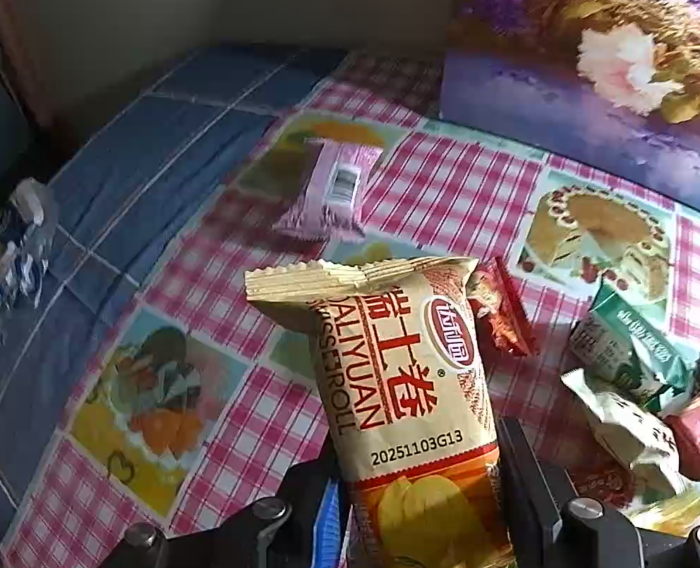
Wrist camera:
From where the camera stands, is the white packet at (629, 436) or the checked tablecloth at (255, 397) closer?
white packet

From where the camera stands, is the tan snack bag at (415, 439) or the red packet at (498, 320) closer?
tan snack bag

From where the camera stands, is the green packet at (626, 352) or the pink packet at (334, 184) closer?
green packet

